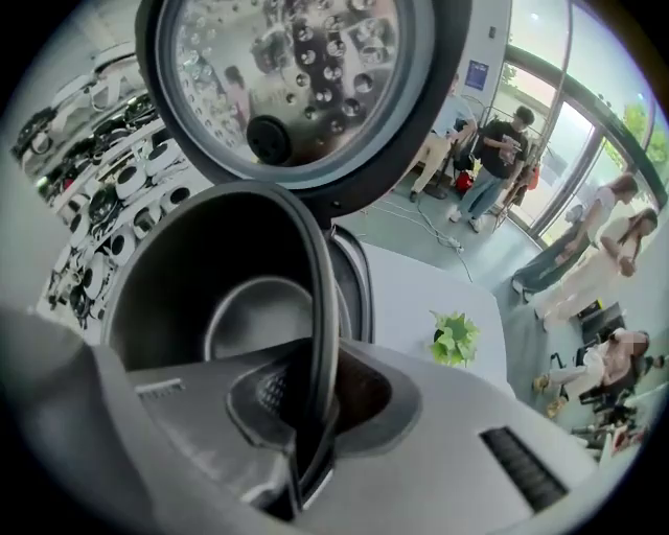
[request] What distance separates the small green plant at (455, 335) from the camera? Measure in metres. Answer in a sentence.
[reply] The small green plant at (455, 335) lies at roughly 0.20 metres from the camera.
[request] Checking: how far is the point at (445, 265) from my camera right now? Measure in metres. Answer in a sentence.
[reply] The scene depth at the point at (445, 265) is 1.29 metres.
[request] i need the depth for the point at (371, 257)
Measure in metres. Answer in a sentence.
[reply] In camera coordinates, the point at (371, 257) has a depth of 0.38 metres.
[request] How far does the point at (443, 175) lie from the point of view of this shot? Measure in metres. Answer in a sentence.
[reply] The point at (443, 175) sits 2.30 metres from the camera.
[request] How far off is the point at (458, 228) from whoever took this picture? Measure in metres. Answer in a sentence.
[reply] The distance from the camera to the point at (458, 228) is 1.62 metres.
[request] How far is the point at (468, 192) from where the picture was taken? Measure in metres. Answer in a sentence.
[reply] Seen from the camera, the point at (468, 192) lies at a depth of 1.46 metres.
